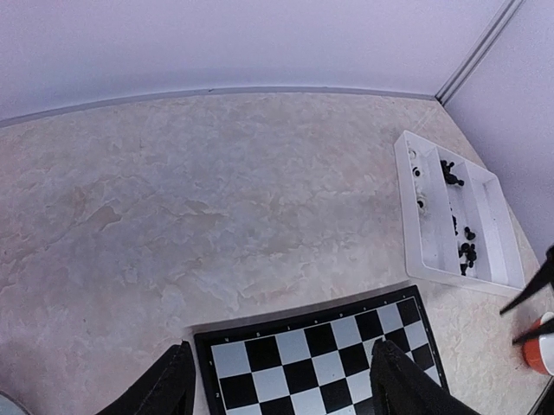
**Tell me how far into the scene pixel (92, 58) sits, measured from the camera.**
34.9 cm.

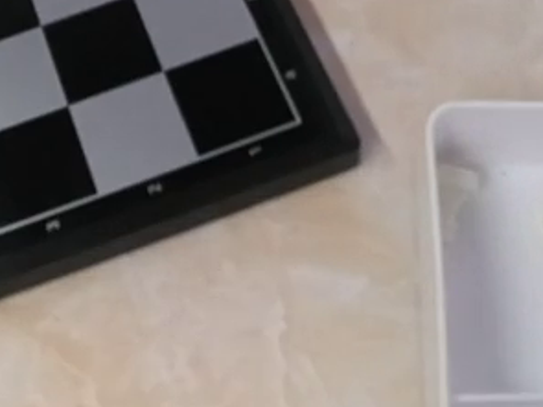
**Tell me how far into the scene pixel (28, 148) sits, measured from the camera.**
27.8 cm.

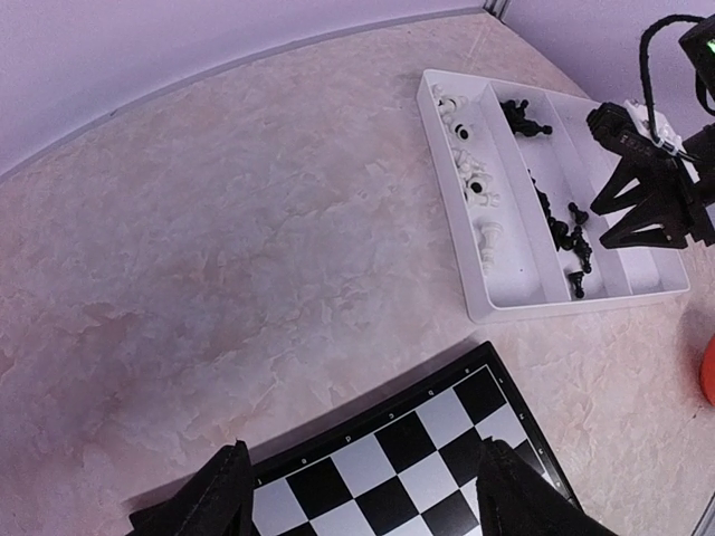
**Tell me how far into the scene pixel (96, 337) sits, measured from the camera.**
24.8 cm.

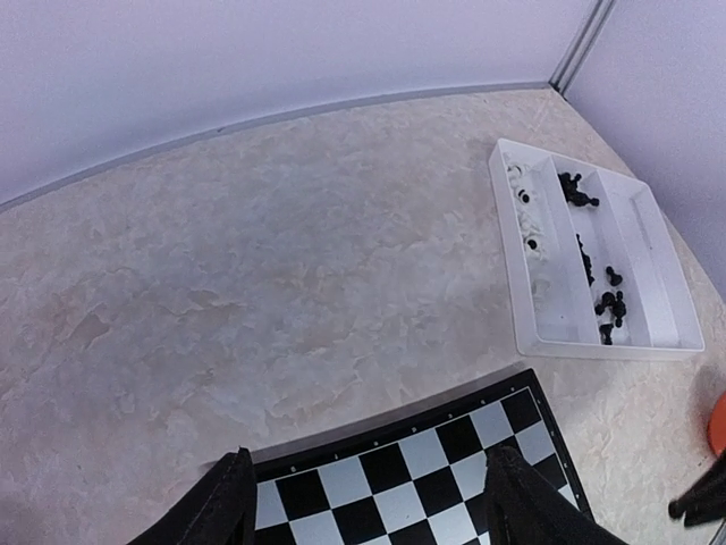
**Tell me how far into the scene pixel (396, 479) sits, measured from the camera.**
26.7 cm.

